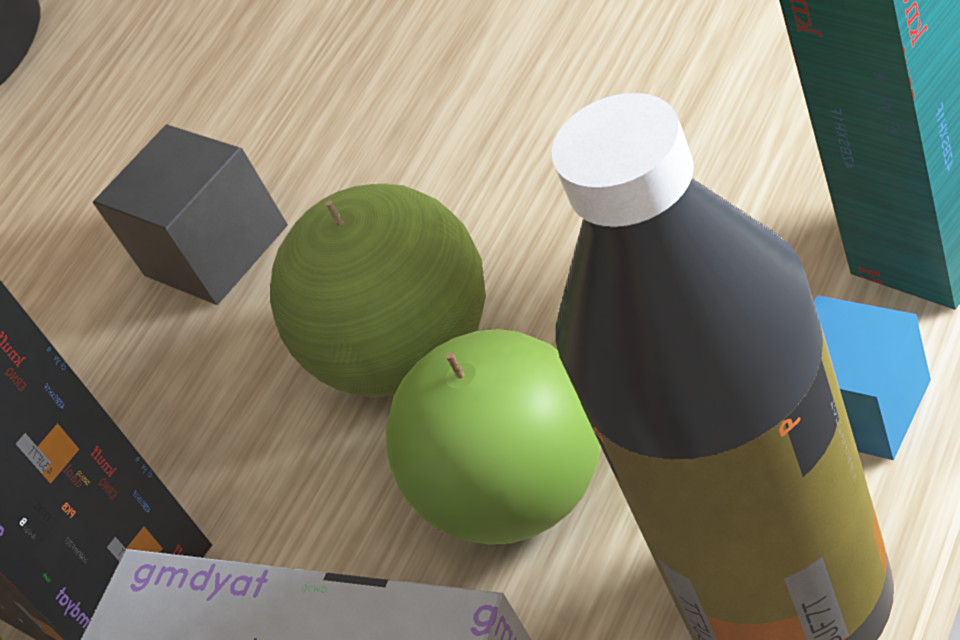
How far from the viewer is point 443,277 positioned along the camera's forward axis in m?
0.590

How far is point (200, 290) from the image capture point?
0.698 meters

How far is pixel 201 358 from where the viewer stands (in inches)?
26.88

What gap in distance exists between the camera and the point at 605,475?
0.577 metres

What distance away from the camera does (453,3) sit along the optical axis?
30.85 inches

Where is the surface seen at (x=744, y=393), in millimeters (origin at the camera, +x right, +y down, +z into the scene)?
(63, 18, 406)

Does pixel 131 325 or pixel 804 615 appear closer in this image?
pixel 804 615

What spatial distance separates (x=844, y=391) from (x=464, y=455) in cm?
12.0

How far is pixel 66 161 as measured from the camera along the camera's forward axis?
80.4 cm

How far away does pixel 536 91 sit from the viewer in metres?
0.722

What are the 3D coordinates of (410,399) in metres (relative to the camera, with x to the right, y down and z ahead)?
(-0.022, 0.026, 0.544)

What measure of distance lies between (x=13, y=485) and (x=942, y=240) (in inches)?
12.09

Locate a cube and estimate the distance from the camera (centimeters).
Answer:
[875,370], 52.5 centimeters

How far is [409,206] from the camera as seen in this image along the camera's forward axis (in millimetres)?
598

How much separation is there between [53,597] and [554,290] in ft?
0.703

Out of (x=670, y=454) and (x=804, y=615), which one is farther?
(x=804, y=615)

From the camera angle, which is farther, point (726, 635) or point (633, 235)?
point (726, 635)

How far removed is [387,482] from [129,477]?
0.092 meters
